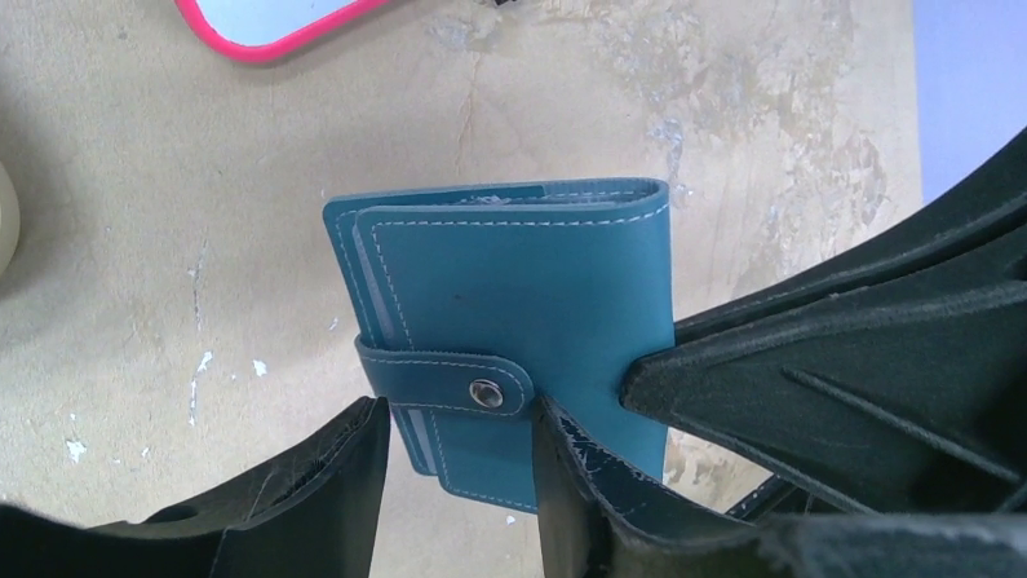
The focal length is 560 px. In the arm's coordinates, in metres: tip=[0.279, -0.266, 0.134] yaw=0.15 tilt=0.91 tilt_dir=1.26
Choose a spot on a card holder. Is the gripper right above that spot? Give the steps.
Card holder: pixel (508, 277)
Spot straight below the gripper: (458, 409)
Offset right in the image ≈ -0.001 m
Offset up in the image ≈ 0.035 m
Image right, in the arm's axes = (cos(yaw), sin(yaw)) = (cos(0.15), sin(0.15)) = (0.989, 0.149)
Image up, in the arm's axes = (-sin(yaw), cos(yaw)) = (-0.149, 0.989)
Move = offset right × image right + offset up × image up = -0.001 × (0.989, 0.149) + 0.035 × (-0.149, 0.989) = (-0.006, 0.034) m
Target = tip + move = (0.279, -0.266) + (-0.006, 0.034) = (0.273, -0.232) m
Length of the move = √((-0.006)² + 0.034²) = 0.035 m
Lined up (within 0.02 m)? 0.035 ≥ 0.02, so no
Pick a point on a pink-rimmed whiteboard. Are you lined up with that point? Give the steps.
Pink-rimmed whiteboard: pixel (252, 29)
Spot straight below the gripper: (458, 409)
Offset right in the image ≈ -0.038 m
Offset up in the image ≈ 0.129 m
Image right, in the arm's axes = (cos(yaw), sin(yaw)) = (cos(0.15), sin(0.15)) = (0.989, 0.149)
Image up, in the arm's axes = (-sin(yaw), cos(yaw)) = (-0.149, 0.989)
Move = offset right × image right + offset up × image up = -0.038 × (0.989, 0.149) + 0.129 × (-0.149, 0.989) = (-0.057, 0.122) m
Target = tip + move = (0.279, -0.266) + (-0.057, 0.122) = (0.222, -0.144) m
Length of the move = √((-0.057)² + 0.122²) = 0.135 m
Lined up (within 0.02 m)? 0.135 ≥ 0.02, so no
